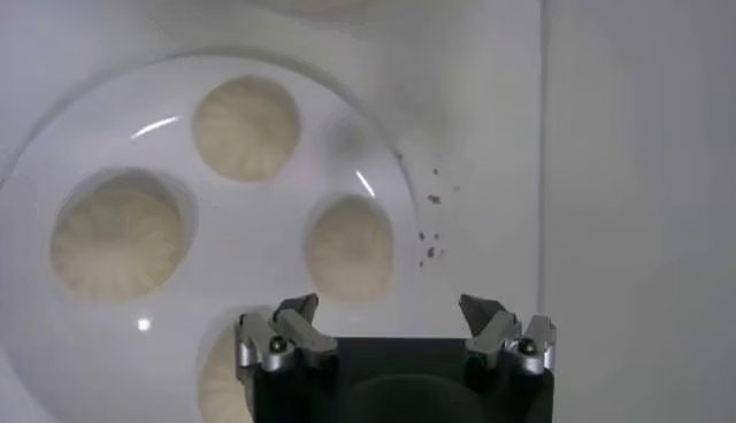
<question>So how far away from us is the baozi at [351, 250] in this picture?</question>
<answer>35.1 cm.</answer>
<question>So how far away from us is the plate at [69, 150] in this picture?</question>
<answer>25.9 cm.</answer>
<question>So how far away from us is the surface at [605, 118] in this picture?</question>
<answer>49.1 cm.</answer>
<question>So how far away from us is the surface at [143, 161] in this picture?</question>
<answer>28.7 cm.</answer>
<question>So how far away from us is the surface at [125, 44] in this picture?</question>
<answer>29.6 cm.</answer>
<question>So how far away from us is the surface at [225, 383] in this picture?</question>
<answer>30.3 cm.</answer>
